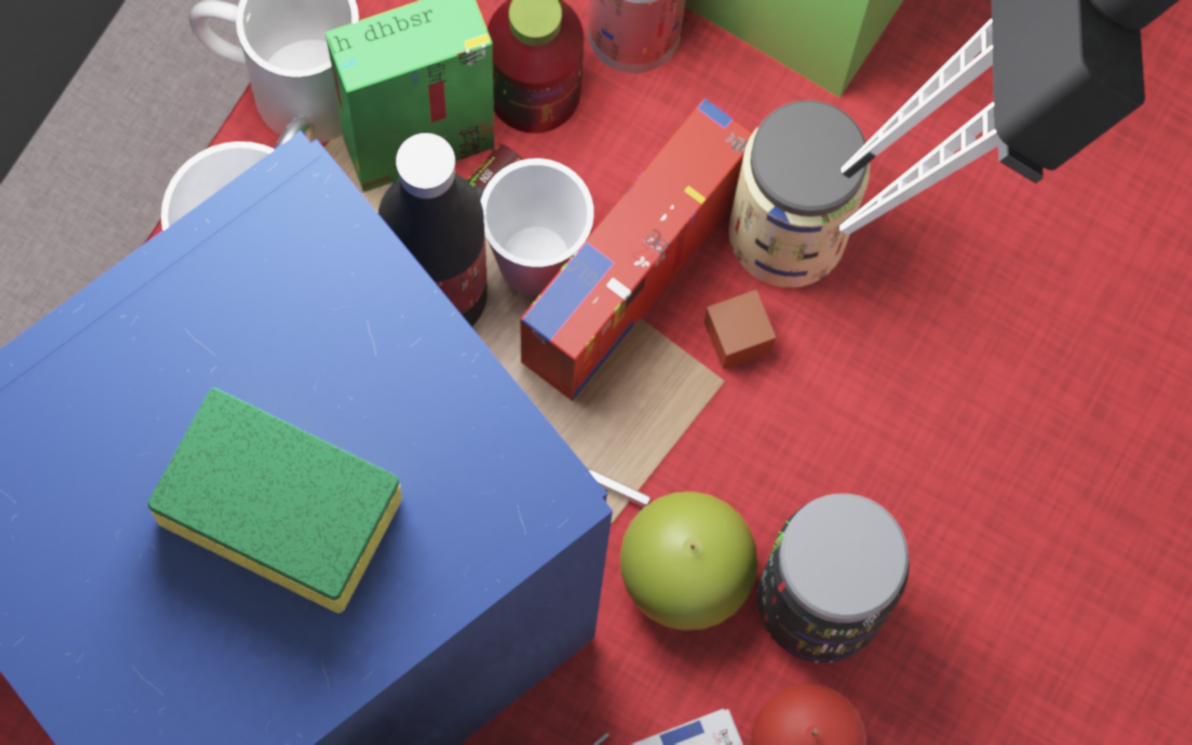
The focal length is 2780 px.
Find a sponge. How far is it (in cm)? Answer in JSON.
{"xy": [276, 499], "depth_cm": 127.3}
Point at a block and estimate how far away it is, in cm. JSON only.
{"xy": [739, 330], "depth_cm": 165.3}
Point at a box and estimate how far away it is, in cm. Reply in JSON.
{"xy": [634, 250], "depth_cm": 160.0}
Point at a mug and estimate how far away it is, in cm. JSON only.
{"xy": [284, 47], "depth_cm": 172.2}
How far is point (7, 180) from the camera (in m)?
2.34
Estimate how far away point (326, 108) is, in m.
1.66
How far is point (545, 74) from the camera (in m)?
1.63
